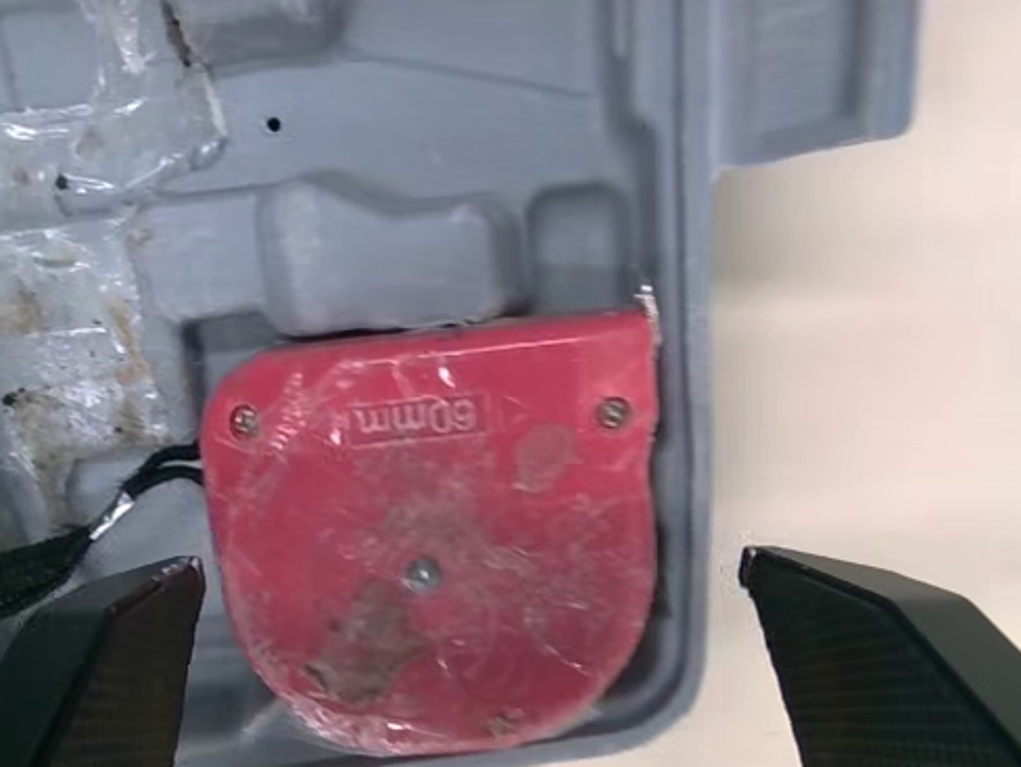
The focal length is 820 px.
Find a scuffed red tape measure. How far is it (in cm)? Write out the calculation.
Position in the image: (433, 498)
Edge pixels: (221, 565), (651, 520)
Span in pixels = √((651 - 221)² + (565 - 520)²) = 432 px
Physical span ≈ 5.7 cm
Depth = focal length · physical span / span in pixels = 820 · 5.7 / 432 = 10.8 cm
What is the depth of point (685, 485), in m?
0.113
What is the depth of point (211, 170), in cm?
11.0
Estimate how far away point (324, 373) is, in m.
0.103
